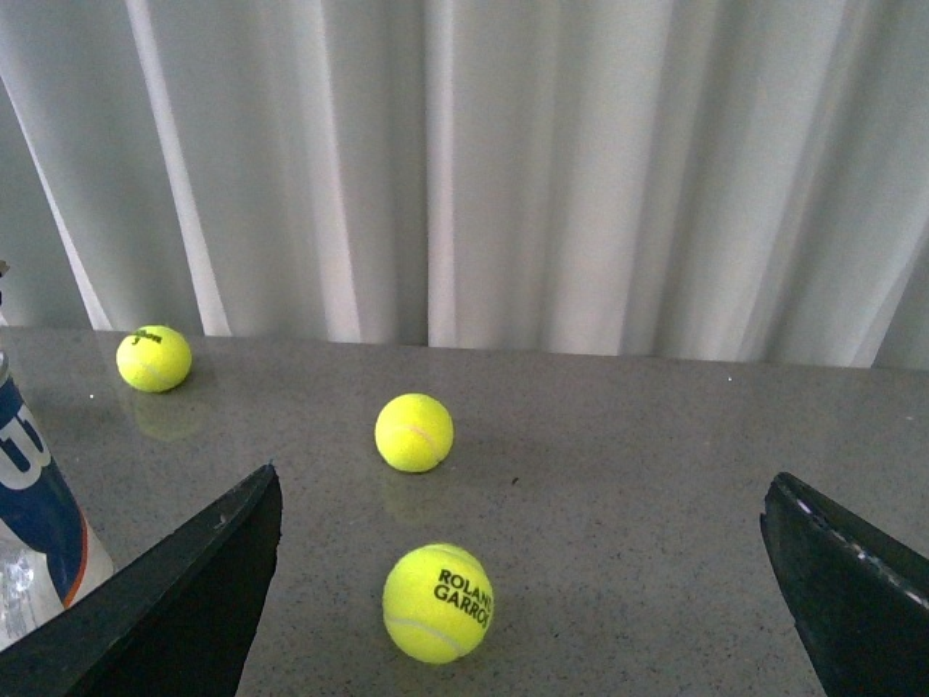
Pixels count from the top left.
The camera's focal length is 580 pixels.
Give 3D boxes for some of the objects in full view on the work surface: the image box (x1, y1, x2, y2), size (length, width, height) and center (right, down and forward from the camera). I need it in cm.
yellow tennis ball: [383, 543, 495, 664], [6.3, 4.9, 6.8], [-1.5, 16.4, 34.8] cm

